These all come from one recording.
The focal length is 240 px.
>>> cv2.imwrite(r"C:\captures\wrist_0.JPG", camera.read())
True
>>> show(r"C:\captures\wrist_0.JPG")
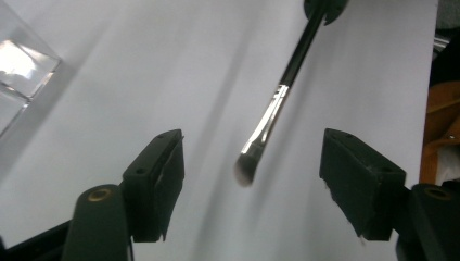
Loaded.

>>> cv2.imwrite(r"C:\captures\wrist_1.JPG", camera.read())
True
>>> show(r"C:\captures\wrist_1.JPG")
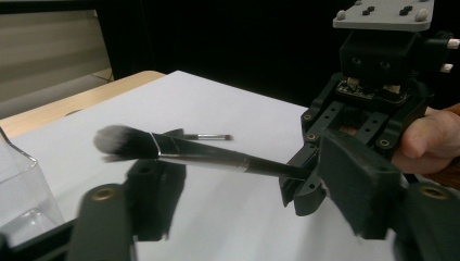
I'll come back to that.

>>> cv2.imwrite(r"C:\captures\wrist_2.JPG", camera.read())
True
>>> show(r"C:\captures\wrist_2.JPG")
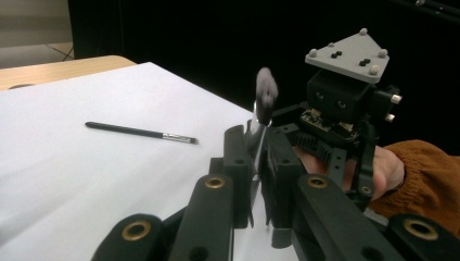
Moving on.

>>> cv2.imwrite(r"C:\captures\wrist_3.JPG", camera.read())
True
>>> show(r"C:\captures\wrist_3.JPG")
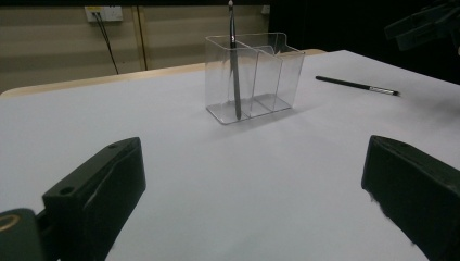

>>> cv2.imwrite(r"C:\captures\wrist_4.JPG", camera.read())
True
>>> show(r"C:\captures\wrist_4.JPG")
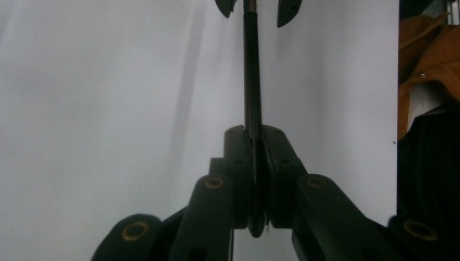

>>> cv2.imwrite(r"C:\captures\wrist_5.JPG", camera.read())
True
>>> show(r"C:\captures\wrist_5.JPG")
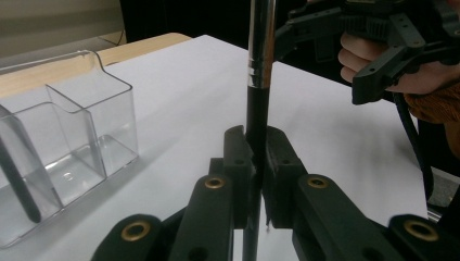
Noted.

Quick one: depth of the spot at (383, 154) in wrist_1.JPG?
It's roughly 5.8 in from the lens.
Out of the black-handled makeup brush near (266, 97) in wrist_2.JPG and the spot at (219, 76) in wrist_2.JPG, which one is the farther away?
The spot at (219, 76) in wrist_2.JPG is deeper.
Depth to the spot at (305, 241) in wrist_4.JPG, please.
Depth: 2.7 in.
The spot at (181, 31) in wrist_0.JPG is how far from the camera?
8.4 in or so.
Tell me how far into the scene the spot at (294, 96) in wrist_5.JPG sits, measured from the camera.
Roughly 16.6 in.
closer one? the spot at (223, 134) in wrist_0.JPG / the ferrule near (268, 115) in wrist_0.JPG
Should be the ferrule near (268, 115) in wrist_0.JPG.
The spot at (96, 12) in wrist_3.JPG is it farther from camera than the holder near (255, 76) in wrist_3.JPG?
yes
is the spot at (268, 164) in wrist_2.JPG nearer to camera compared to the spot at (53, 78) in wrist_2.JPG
yes
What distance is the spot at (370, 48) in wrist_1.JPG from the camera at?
Roughly 6.5 in.
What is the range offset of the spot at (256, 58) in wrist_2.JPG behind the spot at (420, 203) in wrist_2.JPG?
Roughly 27.3 in.
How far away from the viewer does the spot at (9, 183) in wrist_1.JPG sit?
That's 6.2 in.
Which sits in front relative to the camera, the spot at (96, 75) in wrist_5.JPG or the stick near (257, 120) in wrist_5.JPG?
Should be the stick near (257, 120) in wrist_5.JPG.
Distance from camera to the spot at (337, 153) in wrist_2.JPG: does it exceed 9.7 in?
no
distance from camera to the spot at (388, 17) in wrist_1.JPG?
It's about 6.1 in away.
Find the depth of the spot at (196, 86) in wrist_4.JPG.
Close to 6.4 in.
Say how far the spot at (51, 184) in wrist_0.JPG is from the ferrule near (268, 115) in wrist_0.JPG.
The distance is about 6.1 in.
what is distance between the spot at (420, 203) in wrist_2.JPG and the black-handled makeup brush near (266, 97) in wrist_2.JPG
I'd say 11.3 in.
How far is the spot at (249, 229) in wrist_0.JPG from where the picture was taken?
Maybe 6.2 in.
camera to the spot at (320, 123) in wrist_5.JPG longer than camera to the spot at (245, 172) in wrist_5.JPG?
yes
